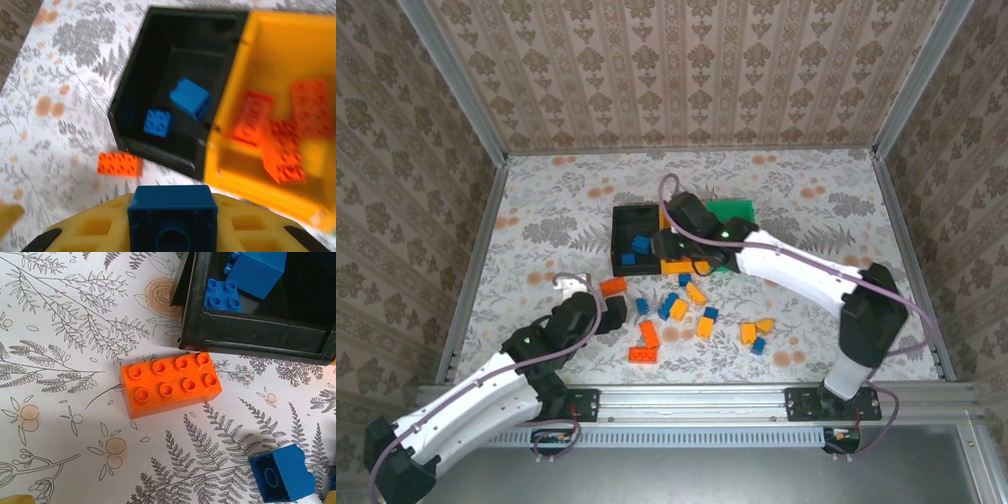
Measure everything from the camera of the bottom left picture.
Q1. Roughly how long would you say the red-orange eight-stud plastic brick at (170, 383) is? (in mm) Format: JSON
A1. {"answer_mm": 64}

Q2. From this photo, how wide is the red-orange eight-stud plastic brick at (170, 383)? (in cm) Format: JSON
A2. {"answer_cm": 3.4}

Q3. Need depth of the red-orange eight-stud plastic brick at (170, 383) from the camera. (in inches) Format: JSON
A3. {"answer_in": 7.5}

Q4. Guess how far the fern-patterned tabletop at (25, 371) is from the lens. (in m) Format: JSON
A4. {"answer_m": 0.189}

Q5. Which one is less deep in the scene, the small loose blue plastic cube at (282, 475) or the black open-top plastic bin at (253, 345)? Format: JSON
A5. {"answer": "small loose blue plastic cube"}

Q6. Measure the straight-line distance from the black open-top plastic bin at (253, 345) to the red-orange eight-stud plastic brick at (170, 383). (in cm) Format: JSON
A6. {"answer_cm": 6.4}

